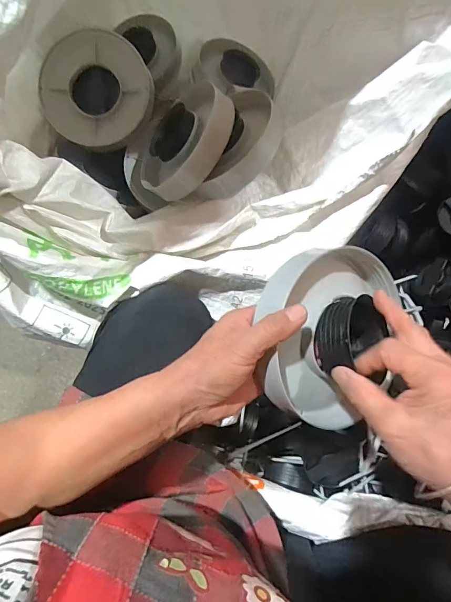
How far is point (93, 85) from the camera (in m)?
0.54
